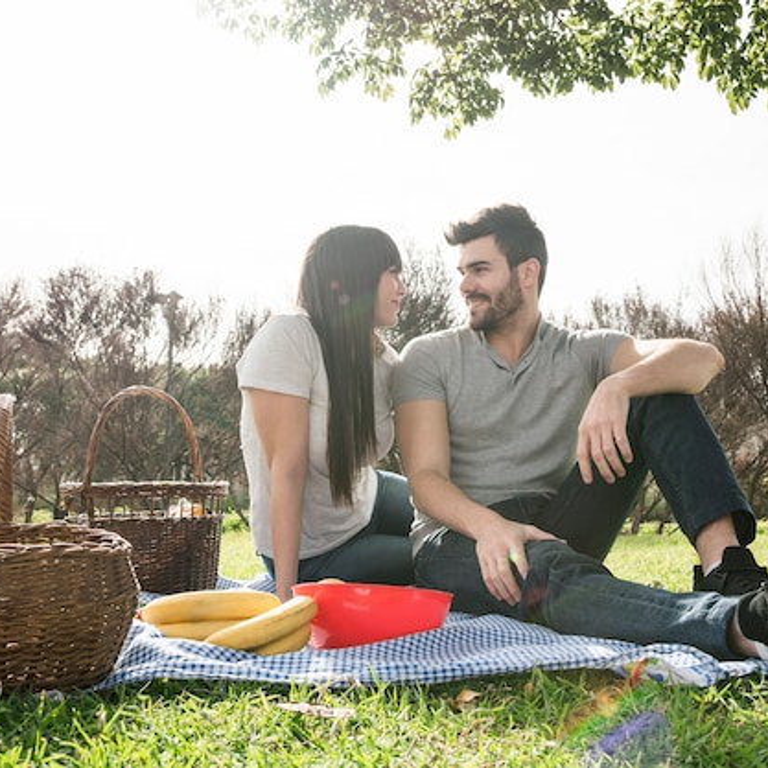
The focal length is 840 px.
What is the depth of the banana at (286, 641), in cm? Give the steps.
Edges: (255, 653), (311, 625)
Physical size ≈ 17.7 cm
Size in pixels = √((311 − 255)² + (653 − 625)²) = 63 px
Distance from the camera = focal length × physical size / size in pixels = 840 × 17.7 / 63 = 236.0 cm
